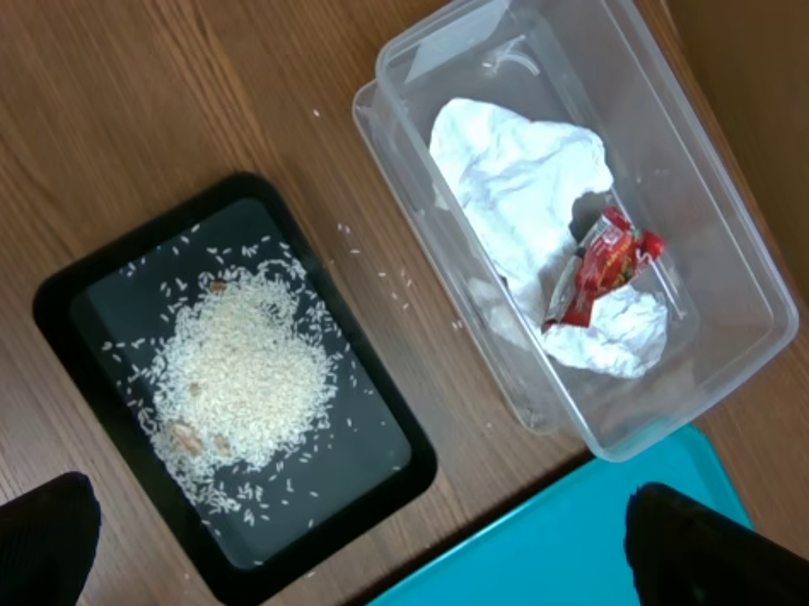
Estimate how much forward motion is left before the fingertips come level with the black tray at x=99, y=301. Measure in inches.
11.7 inches along the approach axis.
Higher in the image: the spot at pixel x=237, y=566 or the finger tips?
In the image, the finger tips appear higher than the spot at pixel x=237, y=566.
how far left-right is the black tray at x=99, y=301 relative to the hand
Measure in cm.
Should be 19.8 centimeters left.
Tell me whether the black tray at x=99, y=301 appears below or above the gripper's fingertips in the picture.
The black tray at x=99, y=301 appears above the gripper's fingertips in the picture.
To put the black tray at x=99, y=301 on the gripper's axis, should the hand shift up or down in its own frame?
Go down.
